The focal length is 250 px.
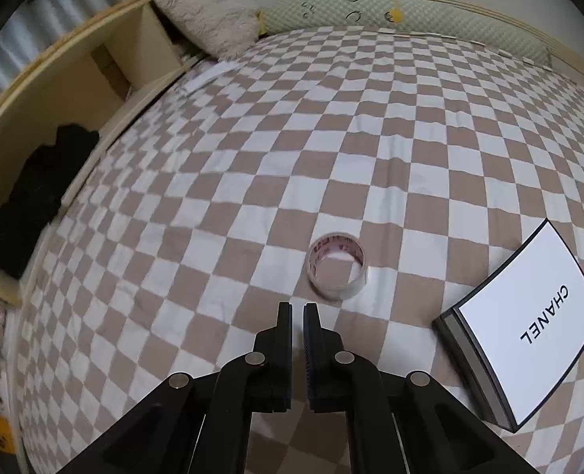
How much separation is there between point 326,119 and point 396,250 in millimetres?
186

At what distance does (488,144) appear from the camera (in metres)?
0.197

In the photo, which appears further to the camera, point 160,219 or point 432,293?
point 160,219

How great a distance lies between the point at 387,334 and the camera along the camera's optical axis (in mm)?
154

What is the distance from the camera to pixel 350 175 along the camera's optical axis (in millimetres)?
225

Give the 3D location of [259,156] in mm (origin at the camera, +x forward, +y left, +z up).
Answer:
(267, 37, 91)

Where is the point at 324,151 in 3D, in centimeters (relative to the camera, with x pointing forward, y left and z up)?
(24.8, -3.4, 9.0)

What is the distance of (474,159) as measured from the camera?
19.4cm

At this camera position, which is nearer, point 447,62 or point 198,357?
point 198,357

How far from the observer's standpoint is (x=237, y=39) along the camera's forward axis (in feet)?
1.542

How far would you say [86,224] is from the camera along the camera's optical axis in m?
0.295

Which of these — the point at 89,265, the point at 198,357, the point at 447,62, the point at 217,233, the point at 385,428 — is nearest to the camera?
the point at 385,428

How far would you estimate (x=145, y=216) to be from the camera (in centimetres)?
26.7

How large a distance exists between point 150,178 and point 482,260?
0.395 meters

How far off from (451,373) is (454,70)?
466 millimetres

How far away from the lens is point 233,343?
18.0cm

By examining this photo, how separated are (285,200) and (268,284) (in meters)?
0.081

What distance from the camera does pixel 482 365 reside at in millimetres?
88

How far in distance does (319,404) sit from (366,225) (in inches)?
6.16

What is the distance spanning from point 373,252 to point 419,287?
45mm

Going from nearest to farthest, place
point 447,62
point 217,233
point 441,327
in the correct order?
point 441,327 → point 217,233 → point 447,62

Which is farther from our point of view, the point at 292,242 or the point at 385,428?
the point at 292,242

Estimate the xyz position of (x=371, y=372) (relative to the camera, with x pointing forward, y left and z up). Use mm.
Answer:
(65, -25, -42)
